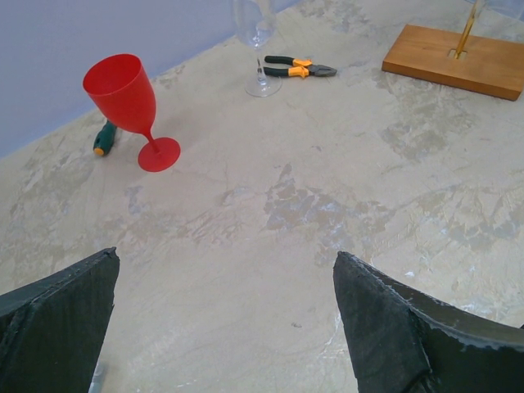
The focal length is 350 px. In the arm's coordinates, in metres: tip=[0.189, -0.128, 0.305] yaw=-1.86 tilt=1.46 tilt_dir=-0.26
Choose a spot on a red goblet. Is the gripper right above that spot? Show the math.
Red goblet: pixel (115, 102)
Spot straight below the gripper: (283, 372)
Gap right in the image ≈ -0.185 m
Gap up in the image ≈ 0.296 m
Image right, in the arm's axes = (cos(yaw), sin(yaw)) = (cos(-1.86), sin(-1.86)) = (-0.285, -0.958)
Image up, in the arm's axes = (-sin(yaw), cos(yaw)) = (0.958, -0.285)
Move = gap right · image right + gap up · image up = -0.185 · (-0.285, -0.958) + 0.296 · (0.958, -0.285) = (0.336, 0.093) m
New position = tip + move = (0.189, -0.128) + (0.336, 0.093) = (0.525, -0.035) m
Length of the move = √(0.336² + 0.093²) = 0.349 m
Lined up (within 0.02 m)? 0.349 ≥ 0.02, so no
